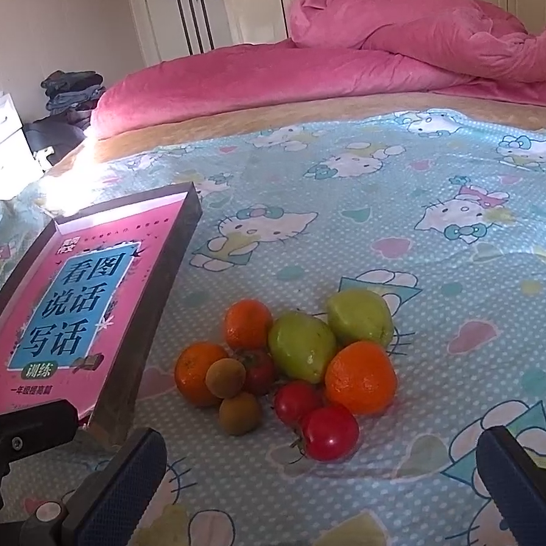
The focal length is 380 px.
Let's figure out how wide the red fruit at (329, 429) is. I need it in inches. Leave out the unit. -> 1.2
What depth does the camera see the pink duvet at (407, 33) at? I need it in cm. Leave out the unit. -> 60.7
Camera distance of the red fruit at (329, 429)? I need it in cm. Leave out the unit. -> 19.1
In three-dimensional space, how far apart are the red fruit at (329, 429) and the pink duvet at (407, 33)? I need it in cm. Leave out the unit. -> 80.6
